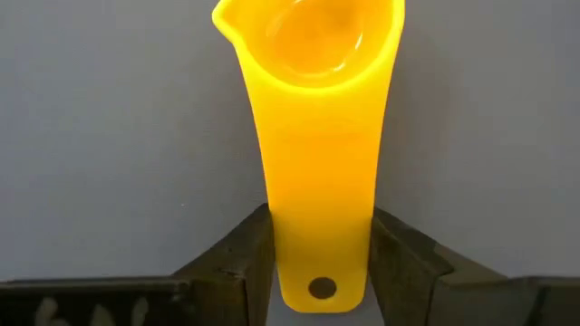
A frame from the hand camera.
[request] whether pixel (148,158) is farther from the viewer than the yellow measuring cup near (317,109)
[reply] Yep
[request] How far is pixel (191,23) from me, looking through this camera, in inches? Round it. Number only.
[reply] 4
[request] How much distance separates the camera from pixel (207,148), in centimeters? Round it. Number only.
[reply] 11
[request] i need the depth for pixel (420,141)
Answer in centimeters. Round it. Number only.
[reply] 10
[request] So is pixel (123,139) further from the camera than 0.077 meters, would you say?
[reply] Yep
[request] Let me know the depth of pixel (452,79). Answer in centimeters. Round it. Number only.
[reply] 10
